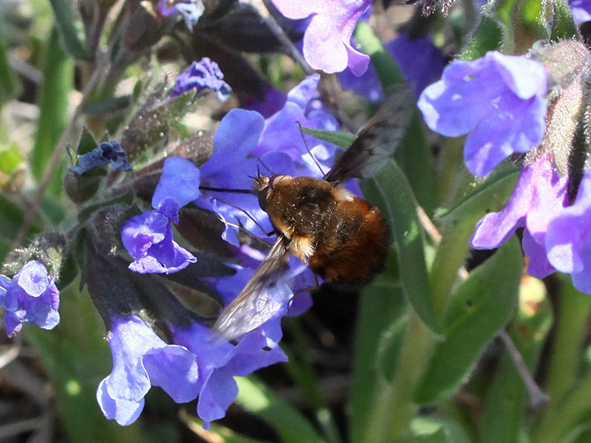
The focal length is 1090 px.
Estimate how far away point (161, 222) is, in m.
0.084
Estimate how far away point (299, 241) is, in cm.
9.0
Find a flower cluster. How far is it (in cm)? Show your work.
Pixel: (165, 255)
Edges: (126, 423), (315, 74)
Size in the image = sqrt((315 - 126)^2 + (423 - 74)^2) = 397 px
Physical size: about 3.3 cm
Depth = focal length * physical size / size in the image = 1090 * 3.3 / 397 = 9.1 cm
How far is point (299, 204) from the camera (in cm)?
9.1
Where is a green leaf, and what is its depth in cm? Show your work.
Pixel: (404, 237)
Edges: (383, 167), (435, 331)
Size in the image = sqrt((435 - 383)^2 + (331 - 167)^2) = 172 px
Physical size: about 1.5 cm
Depth = focal length * physical size / size in the image = 1090 * 1.5 / 172 = 9.5 cm
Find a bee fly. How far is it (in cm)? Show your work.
Pixel: (322, 223)
Edges: (233, 338), (411, 99)
Size in the image = sqrt((411 - 233)^2 + (338 - 99)^2) = 298 px
Physical size: about 2.5 cm
Depth = focal length * physical size / size in the image = 1090 * 2.5 / 298 = 9.1 cm
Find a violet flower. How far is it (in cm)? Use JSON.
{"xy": [490, 107], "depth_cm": 7.8}
